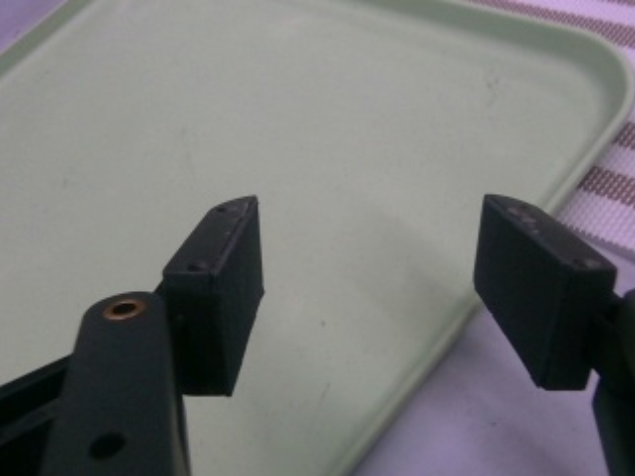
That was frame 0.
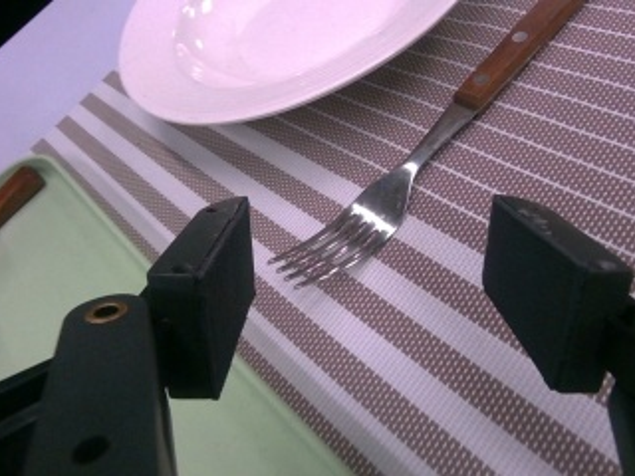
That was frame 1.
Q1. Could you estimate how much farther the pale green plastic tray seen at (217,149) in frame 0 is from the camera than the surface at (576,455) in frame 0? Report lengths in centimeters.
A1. About 10.2 centimeters.

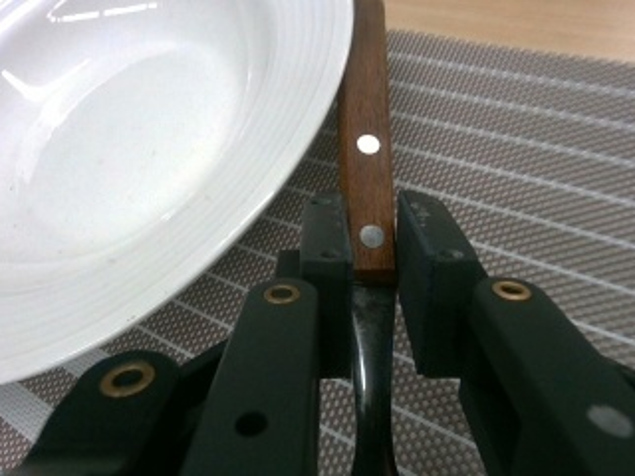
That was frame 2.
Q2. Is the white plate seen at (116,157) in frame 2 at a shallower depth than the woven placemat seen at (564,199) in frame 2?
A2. No

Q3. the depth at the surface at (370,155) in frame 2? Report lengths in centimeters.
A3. Its depth is about 10.4 centimeters.

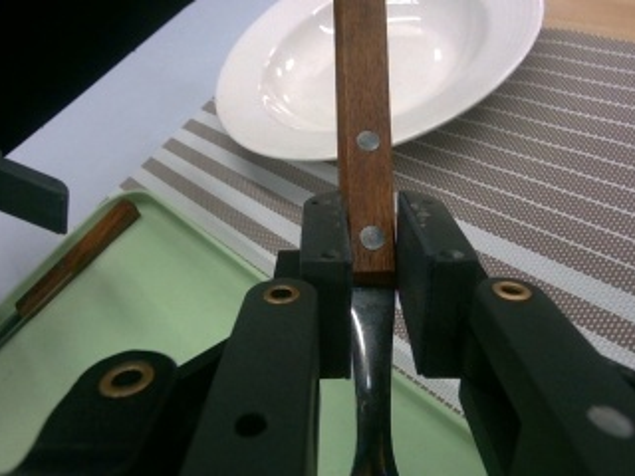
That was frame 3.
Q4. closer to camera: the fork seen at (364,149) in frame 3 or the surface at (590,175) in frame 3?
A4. Closer: the fork seen at (364,149) in frame 3

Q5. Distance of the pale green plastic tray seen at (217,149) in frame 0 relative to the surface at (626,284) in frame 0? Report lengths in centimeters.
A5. They're about 17.1 centimeters apart.

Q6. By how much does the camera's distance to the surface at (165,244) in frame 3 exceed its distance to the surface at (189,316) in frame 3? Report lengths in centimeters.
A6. 4.0 centimeters.

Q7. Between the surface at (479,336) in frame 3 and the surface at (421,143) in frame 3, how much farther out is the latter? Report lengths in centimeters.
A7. About 18.6 centimeters.

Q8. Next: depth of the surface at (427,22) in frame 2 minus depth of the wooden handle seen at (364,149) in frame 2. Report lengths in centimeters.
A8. The gap is 8.8 centimeters.

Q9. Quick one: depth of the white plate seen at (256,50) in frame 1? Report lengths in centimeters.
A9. 24.8 centimeters from the camera.

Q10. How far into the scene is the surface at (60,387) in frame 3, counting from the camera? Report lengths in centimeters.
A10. I'd say 24.8 centimeters.

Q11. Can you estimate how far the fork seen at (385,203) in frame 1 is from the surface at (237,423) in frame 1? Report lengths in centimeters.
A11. It comes to 10.1 centimeters.

